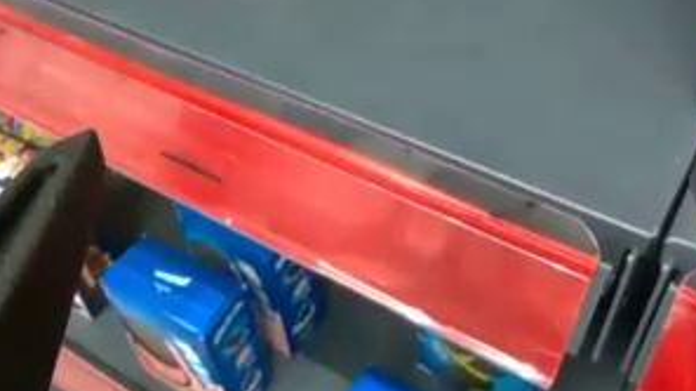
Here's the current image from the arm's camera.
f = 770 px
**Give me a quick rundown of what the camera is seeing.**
It looks like a close view of shelving, with a red strip behind clear plastic running diagonally along a dark grey shelf. Below it are some blue packages, and a dark gripper-like part pokes in at the left. The image is a bit blurry.

**From the viewpoint of this shot, is the red strip at (304, 147) under 9 centimetres away?**
no

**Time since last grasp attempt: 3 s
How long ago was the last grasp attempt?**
3 s ago

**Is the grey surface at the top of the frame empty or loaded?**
The part of it in view is empty.

**Along the viewing direction, how far away is pixel (196, 163)? Use centimeters. Digits only.**
25.2

**Compare the depth of pixel (504, 85) and pixel (158, 149); which is closer to the camera?**
pixel (504, 85)

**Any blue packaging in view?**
Yes, there is.

